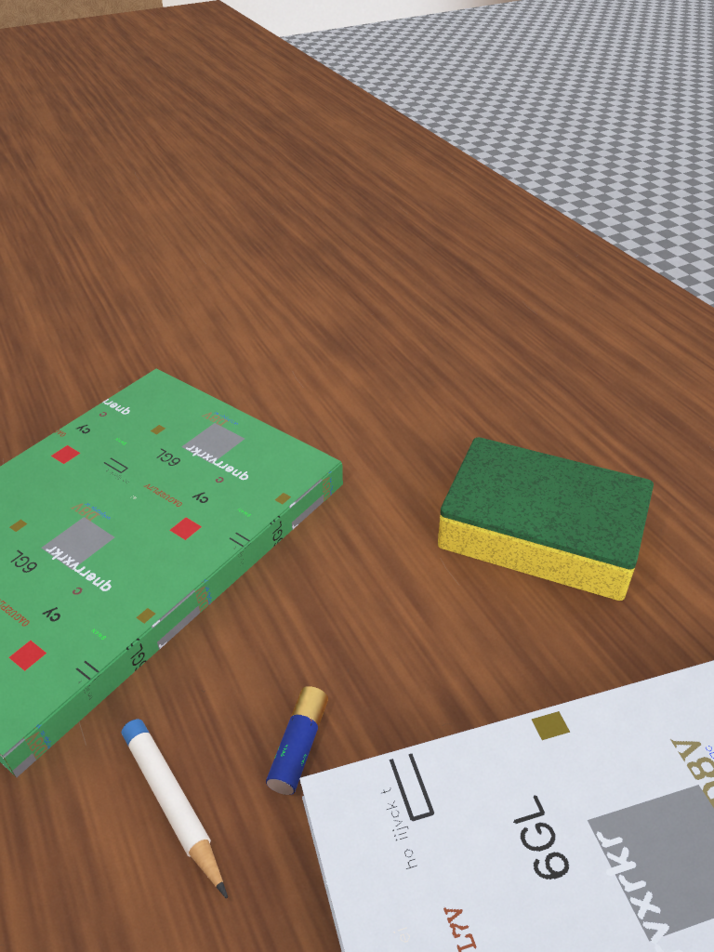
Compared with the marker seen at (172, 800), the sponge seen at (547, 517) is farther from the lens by 9.6 cm.
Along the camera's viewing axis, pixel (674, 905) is 32.2 cm out.
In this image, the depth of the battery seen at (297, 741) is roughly 38.0 cm.
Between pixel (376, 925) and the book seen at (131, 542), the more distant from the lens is the book seen at (131, 542).
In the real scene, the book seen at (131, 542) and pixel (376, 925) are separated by 24.3 cm, point to point.
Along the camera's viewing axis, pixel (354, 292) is 70.5 cm out.
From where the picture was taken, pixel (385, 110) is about 103.5 cm away.
